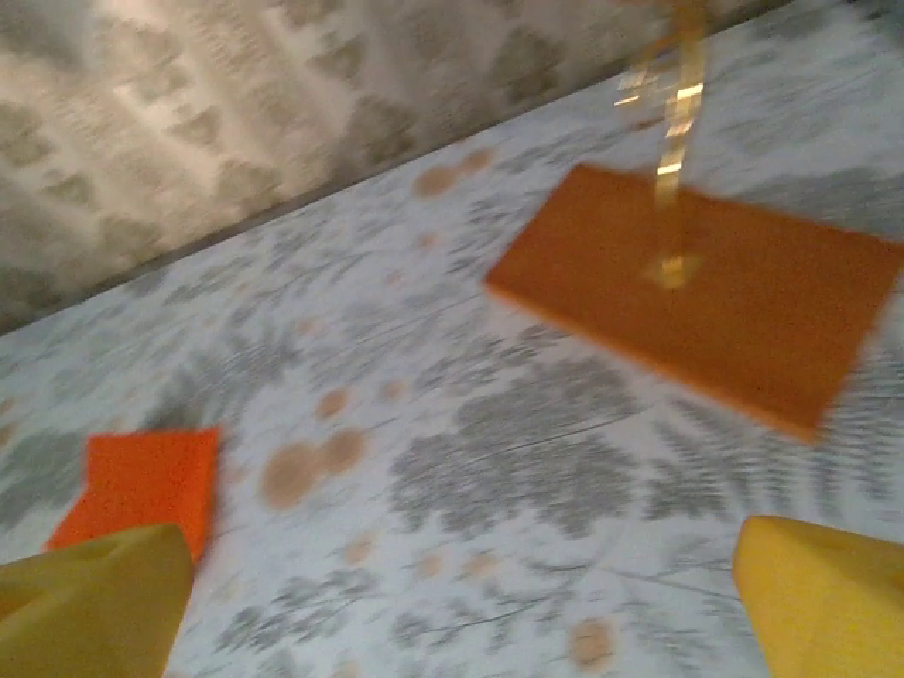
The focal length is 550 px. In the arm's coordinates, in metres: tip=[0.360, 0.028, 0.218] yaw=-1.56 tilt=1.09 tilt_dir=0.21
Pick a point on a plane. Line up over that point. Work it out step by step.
Plane: at (141, 480)
Spot straight below the gripper: (621, 658)
Offset right in the picture ≈ -0.301 m
Offset up in the picture ≈ 0.118 m
Picture right, in the arm's axes = (cos(yaw), sin(yaw)) = (cos(-1.56), sin(-1.56)) = (0.011, -1.000)
Picture up, in the arm's axes = (-sin(yaw), cos(yaw)) = (1.000, 0.011)
Move = offset right · picture right + offset up · picture up = -0.301 · (0.011, -1.000) + 0.118 · (1.000, 0.011) = (0.115, 0.302) m
New position = tip + move = (0.360, 0.028) + (0.115, 0.302) = (0.475, 0.330) m
Distance to move = √(0.115² + 0.302²) = 0.323 m
Lined up already (within 0.02 m)? 0.323 ≥ 0.02, so no
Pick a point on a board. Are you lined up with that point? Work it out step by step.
Board: at (699, 290)
Spot straight below the gripper: (621, 658)
Offset right in the picture ≈ 0.079 m
Offset up in the picture ≈ 0.179 m
Picture right, in the arm's axes = (cos(yaw), sin(yaw)) = (cos(-1.56), sin(-1.56)) = (0.011, -1.000)
Picture up, in the arm's axes = (-sin(yaw), cos(yaw)) = (1.000, 0.011)
Move = offset right · picture right + offset up · picture up = 0.079 · (0.011, -1.000) + 0.179 · (1.000, 0.011) = (0.180, -0.077) m
New position = tip + move = (0.360, 0.028) + (0.180, -0.077) = (0.540, -0.049) m
Distance to move = √(0.180² + (-0.077)²) = 0.196 m
Lined up (within 0.02 m)? 0.196 ≥ 0.02, so no
